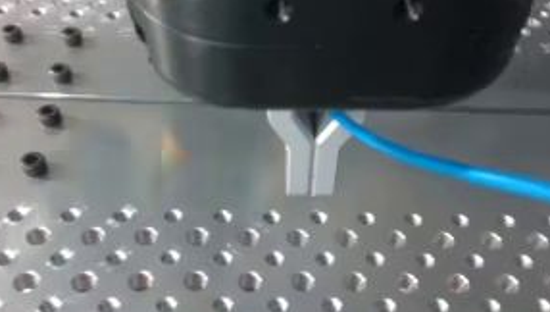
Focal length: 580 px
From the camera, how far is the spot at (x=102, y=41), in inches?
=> 12.2 inches
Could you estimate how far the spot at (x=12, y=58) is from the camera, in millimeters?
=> 293 millimeters
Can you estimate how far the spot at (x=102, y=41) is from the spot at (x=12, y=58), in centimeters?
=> 4.5 centimeters
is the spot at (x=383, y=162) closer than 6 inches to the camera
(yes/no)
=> no
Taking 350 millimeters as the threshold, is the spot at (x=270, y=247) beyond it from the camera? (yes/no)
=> no
